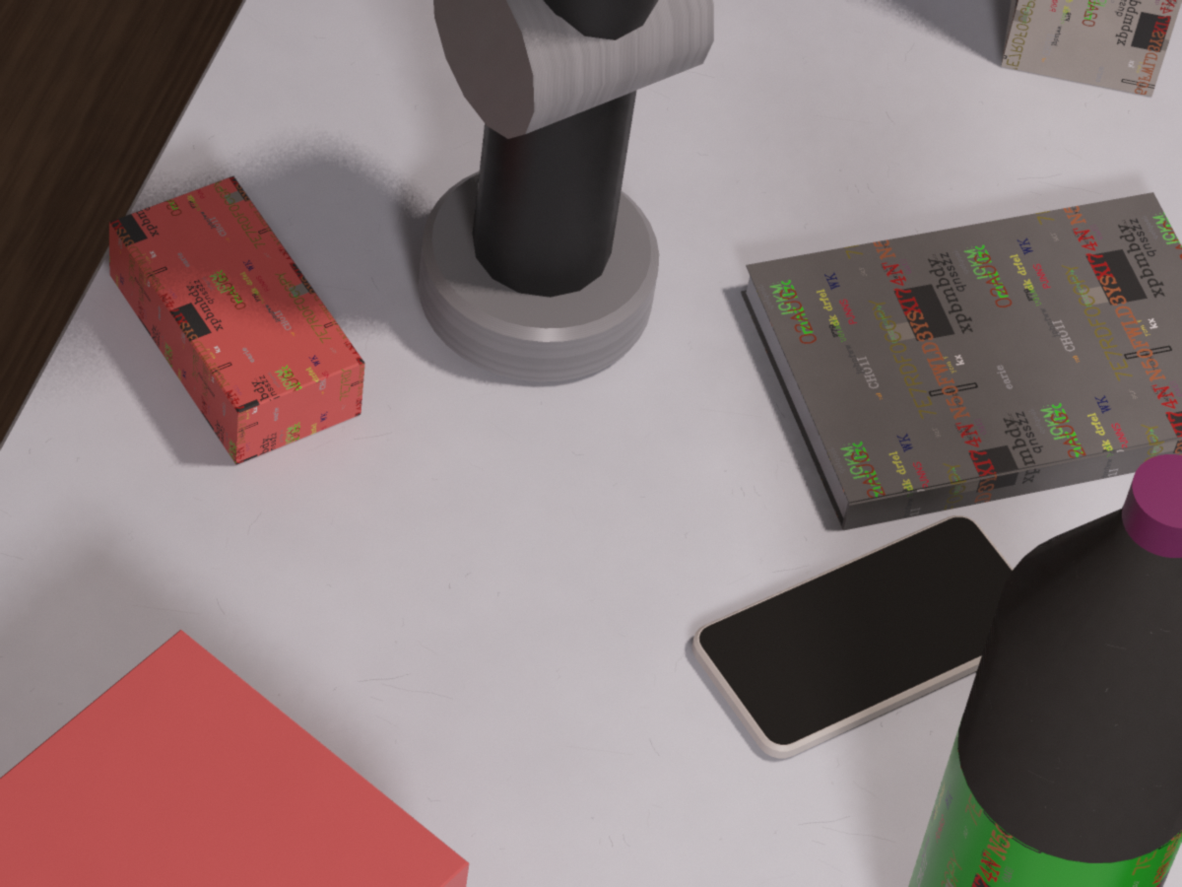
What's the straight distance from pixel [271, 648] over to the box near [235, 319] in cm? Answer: About 15 centimeters.
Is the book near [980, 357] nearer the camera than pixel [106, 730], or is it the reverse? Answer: Pixel [106, 730].
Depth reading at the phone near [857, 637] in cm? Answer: About 152 centimeters.
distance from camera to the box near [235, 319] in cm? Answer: About 156 centimeters.
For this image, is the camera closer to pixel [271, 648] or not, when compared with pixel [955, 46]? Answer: Yep.
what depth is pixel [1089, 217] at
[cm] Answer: About 167 centimeters.
